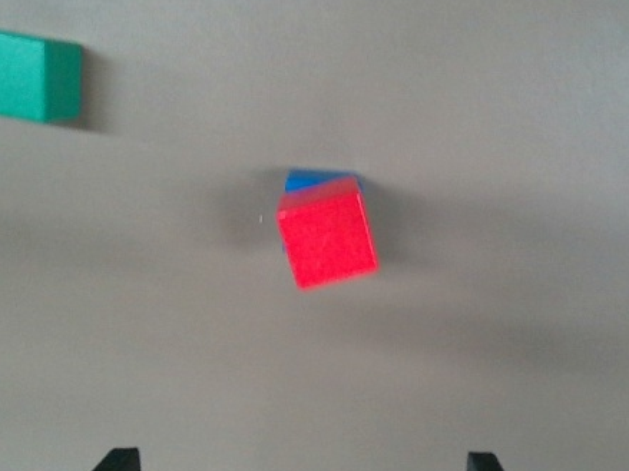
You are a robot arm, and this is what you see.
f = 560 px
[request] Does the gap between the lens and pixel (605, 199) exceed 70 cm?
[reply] No
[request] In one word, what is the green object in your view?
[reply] block
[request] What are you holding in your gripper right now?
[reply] nothing
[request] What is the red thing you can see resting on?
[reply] a blue block
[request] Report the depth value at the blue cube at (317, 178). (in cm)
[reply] About 38.2 cm
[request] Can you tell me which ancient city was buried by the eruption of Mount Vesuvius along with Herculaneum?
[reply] Pompeii
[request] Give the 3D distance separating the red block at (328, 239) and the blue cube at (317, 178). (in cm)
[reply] About 7.4 cm
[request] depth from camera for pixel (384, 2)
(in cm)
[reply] About 37.0 cm
